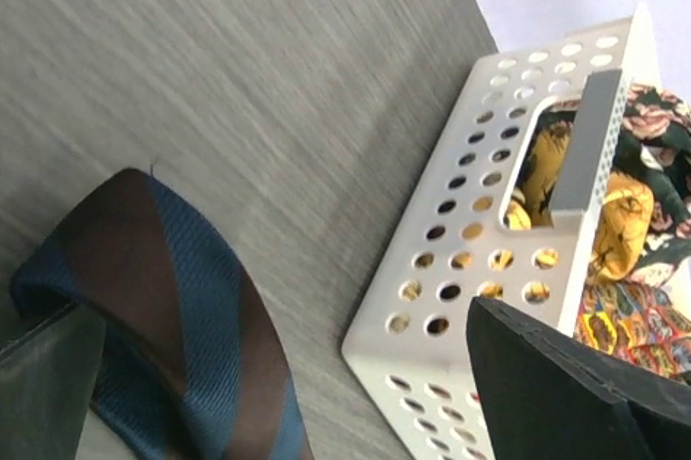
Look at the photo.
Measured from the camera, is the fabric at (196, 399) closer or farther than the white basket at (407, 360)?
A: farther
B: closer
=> B
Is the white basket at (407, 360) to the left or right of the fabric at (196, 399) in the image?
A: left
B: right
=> B
